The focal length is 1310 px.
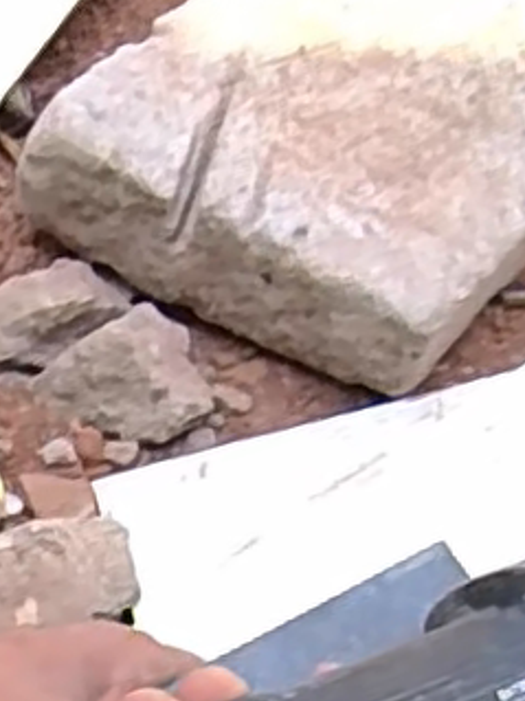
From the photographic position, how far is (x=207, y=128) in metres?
0.575

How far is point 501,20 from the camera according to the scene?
0.633 m

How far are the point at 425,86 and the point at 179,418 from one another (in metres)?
0.191

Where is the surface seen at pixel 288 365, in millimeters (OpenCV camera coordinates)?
(12, 7, 600)

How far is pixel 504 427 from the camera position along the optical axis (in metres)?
0.568

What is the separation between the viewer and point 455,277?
551 mm

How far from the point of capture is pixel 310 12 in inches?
24.40

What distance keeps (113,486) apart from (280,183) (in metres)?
0.147

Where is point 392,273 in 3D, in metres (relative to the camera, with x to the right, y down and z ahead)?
(0.053, -0.031, 0.547)

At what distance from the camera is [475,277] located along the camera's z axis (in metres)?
0.556

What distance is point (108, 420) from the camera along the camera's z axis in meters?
0.563

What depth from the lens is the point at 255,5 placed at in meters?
0.616

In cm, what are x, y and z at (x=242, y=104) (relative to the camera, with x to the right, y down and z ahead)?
(-0.9, -10.9, 58.5)

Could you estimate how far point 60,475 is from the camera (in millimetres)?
544
